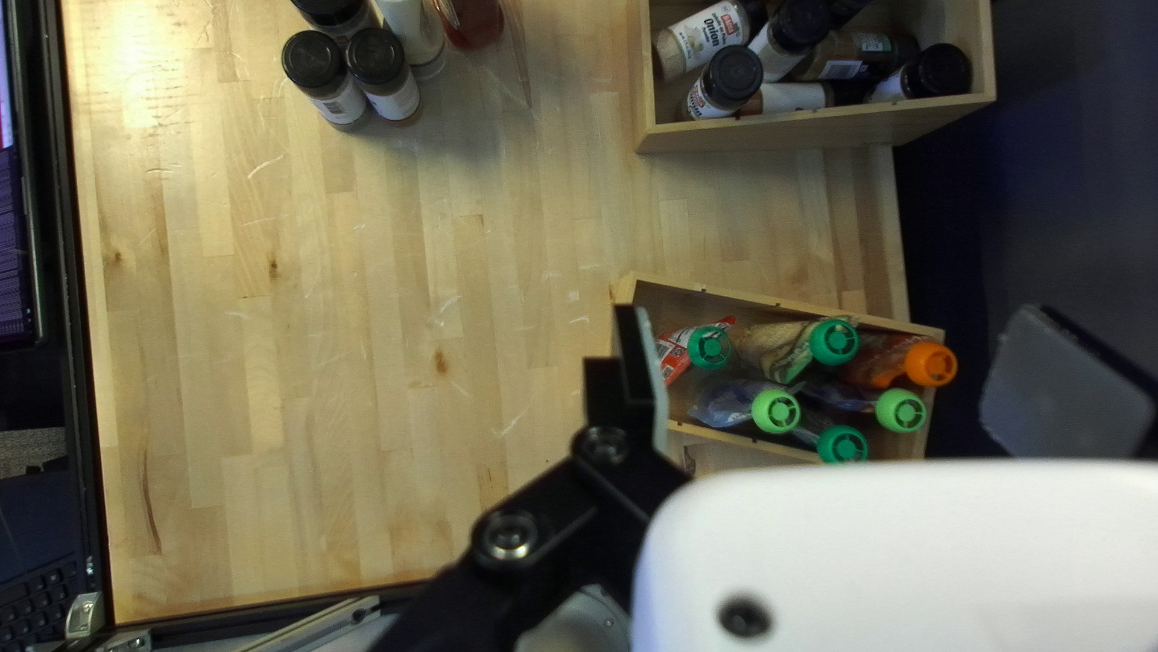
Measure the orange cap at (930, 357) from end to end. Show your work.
True span ≈ 3.2 cm
Endpoints: (930, 341), (930, 386)
Apparent span = 386 - 341 = 45 px
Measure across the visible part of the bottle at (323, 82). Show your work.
True span ≈ 3.8 cm
Endpoints: (304, 93), (347, 70)
Apparent span = √((347 - 304)² + (93 - 70)²) = 49 px
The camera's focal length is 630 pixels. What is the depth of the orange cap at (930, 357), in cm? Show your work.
Distance from the camera = focal length · true span / apparent span = 630 · 3.2 / 45 = 44.8 cm
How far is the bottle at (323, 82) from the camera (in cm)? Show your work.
Distance from the camera = focal length · true span / apparent span = 630 · 3.8 / 49 = 48.9 cm
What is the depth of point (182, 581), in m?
0.567
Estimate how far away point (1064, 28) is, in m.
0.617
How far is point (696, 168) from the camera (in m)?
0.614
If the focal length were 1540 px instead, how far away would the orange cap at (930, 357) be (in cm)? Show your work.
Distance from the camera = focal length · true span / apparent span = 1540 · 3.2 / 45 = 109.5 cm
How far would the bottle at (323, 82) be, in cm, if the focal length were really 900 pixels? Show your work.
Distance from the camera = focal length · true span / apparent span = 900 · 3.8 / 49 = 69.8 cm
